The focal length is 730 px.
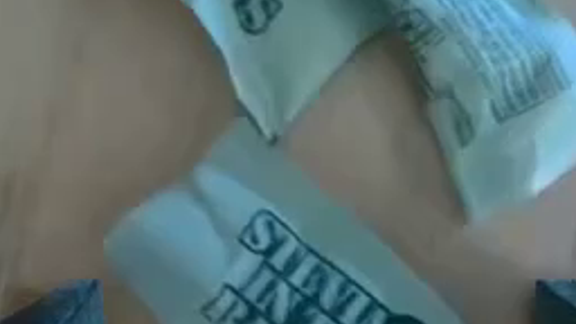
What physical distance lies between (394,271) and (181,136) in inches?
1.39

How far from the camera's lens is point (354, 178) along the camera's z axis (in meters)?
0.104

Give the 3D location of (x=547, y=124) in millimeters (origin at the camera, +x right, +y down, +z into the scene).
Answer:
(35, -5, 102)

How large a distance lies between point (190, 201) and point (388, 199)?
0.091 ft

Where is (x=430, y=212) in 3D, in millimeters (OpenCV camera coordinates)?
(20, 7, 104)

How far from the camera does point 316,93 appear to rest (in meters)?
0.103

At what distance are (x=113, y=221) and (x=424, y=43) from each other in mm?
50

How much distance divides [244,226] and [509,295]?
0.128ft

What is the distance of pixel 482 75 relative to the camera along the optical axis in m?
0.100

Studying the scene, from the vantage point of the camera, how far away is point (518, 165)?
0.102m

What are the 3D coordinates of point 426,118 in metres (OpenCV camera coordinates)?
(0.019, -0.006, 0.105)

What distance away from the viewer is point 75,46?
0.104 m

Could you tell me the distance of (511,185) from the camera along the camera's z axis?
0.337 feet

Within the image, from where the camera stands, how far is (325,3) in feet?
0.323

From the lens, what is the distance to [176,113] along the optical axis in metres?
0.104

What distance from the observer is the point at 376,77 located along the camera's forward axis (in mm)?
105

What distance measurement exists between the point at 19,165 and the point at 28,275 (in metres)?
0.016
